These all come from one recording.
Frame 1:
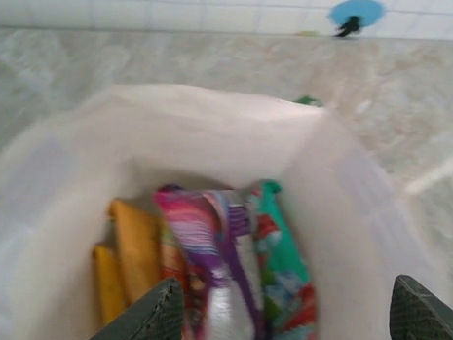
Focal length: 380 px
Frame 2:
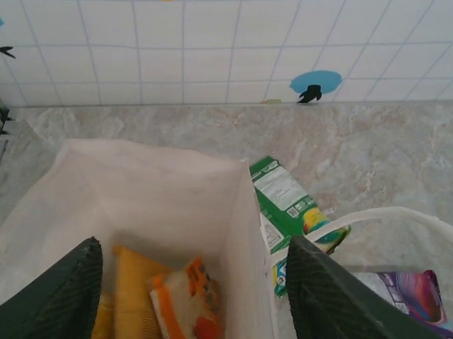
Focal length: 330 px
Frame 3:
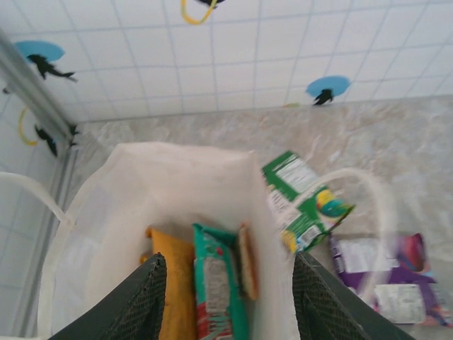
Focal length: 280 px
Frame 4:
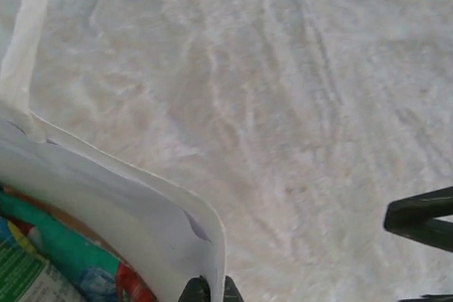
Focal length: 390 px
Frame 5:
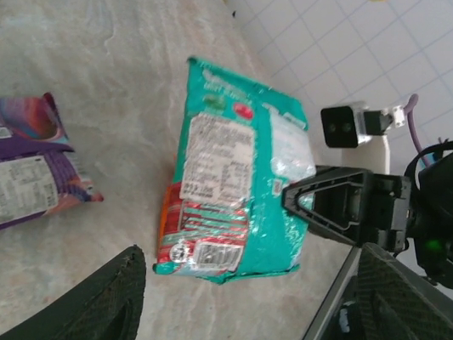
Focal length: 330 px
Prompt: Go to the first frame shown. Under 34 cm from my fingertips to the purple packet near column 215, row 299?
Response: yep

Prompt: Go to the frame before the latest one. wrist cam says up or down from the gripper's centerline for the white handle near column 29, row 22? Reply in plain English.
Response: Per the wrist feed, pointing the jaws at the white handle near column 29, row 22 needs a move up.

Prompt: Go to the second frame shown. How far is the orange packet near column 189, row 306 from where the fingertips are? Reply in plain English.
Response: The orange packet near column 189, row 306 is located 23.0 cm from the end effector's fingertips.

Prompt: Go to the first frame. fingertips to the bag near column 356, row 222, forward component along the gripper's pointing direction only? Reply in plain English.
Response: Along the gripper's pointing direction, the bag near column 356, row 222 lies ahead of the fingertips by 12.8 cm.

